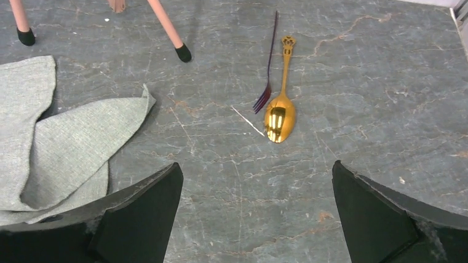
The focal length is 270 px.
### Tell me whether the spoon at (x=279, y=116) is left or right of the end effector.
right

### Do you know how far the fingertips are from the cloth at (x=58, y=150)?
approximately 12.9 inches

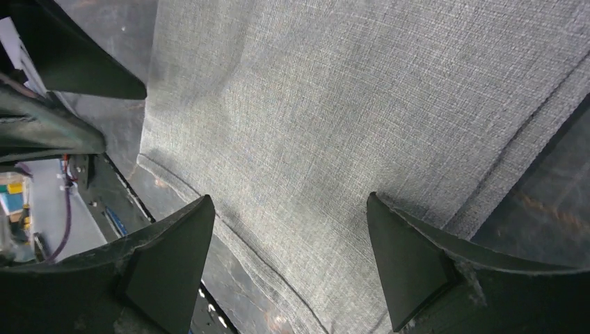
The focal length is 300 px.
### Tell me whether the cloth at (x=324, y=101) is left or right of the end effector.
right

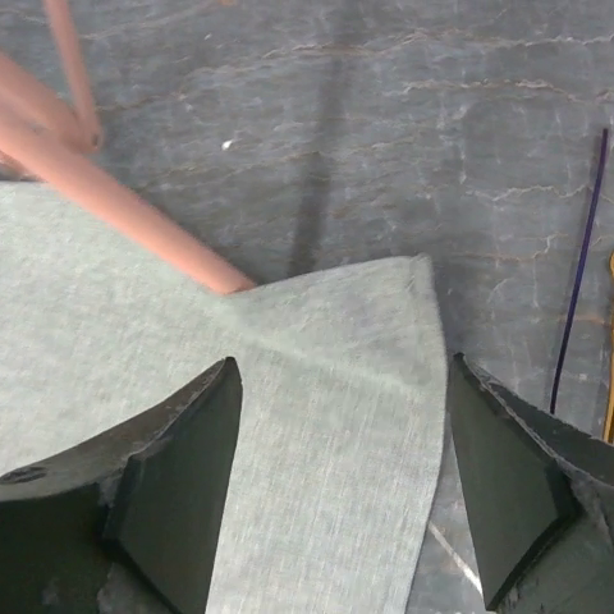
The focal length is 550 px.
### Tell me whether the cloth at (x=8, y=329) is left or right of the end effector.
left

